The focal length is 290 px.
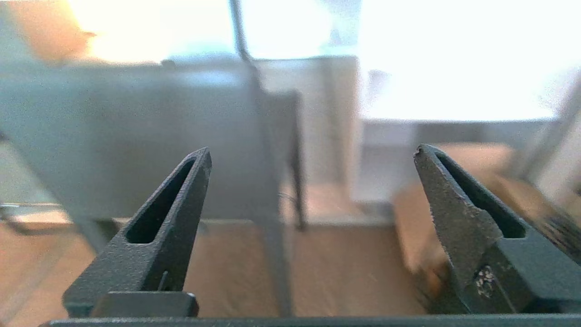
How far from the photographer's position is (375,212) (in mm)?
1104

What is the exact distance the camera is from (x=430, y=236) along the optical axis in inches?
31.14
